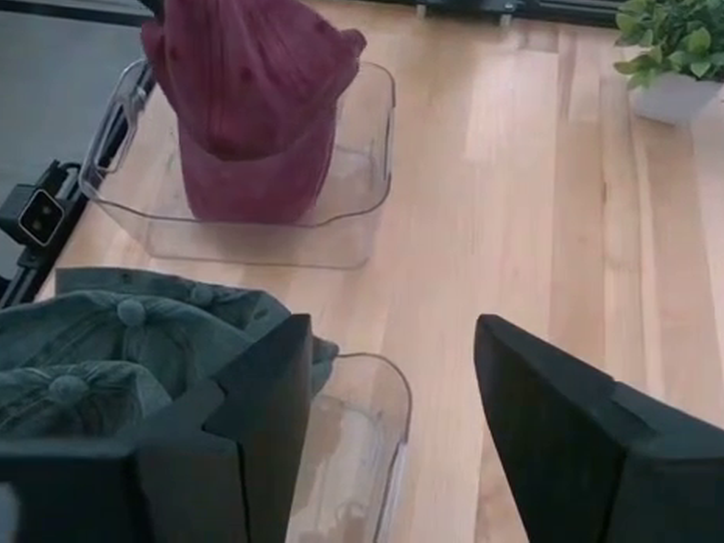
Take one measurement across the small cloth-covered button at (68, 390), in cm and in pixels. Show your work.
Physical span ≈ 1.7 cm
Edge pixels: (49, 390), (87, 390)
Span in the image = 87 - 49 = 38 px
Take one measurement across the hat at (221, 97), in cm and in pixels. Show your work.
Physical span ≈ 16.3 cm
Edge pixels: (156, 77), (334, 131)
Span in the image = √((334 - 156)² + (131 - 77)²) = 186 px
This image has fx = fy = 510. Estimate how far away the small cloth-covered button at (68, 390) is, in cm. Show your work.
Depth = focal length · physical span / span in the image = 510 · 1.7 / 38 = 22.8 cm
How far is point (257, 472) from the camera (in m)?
0.069
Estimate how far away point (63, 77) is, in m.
1.851
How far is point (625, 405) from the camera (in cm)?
6.8
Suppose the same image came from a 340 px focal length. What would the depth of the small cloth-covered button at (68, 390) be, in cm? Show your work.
Depth = focal length · physical span / span in the image = 340 · 1.7 / 38 = 15.2 cm
